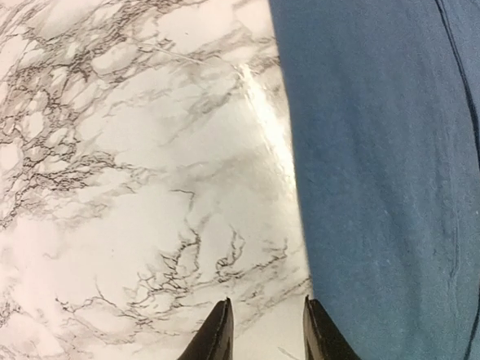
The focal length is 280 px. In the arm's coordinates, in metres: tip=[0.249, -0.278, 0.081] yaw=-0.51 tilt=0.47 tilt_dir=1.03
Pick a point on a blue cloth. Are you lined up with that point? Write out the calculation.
Blue cloth: at (401, 60)
Spot straight below the gripper: (267, 259)
Error right in the picture ~ 0.097 m
Error up in the picture ~ 0.131 m
Picture right, in the arm's axes = (cos(yaw), sin(yaw)) = (cos(-0.51), sin(-0.51)) = (0.873, -0.488)
Picture up, in the arm's axes = (-sin(yaw), cos(yaw)) = (0.488, 0.873)
Move = error right * picture right + error up * picture up = 0.097 * (0.873, -0.488) + 0.131 * (0.488, 0.873) = (0.149, 0.067) m
Target = tip + move = (0.249, -0.278) + (0.149, 0.067) = (0.398, -0.211) m
Length of the move = sqrt(0.149**2 + 0.067**2) = 0.163 m
Lined up (within 0.02 m)? 0.163 >= 0.02, so no
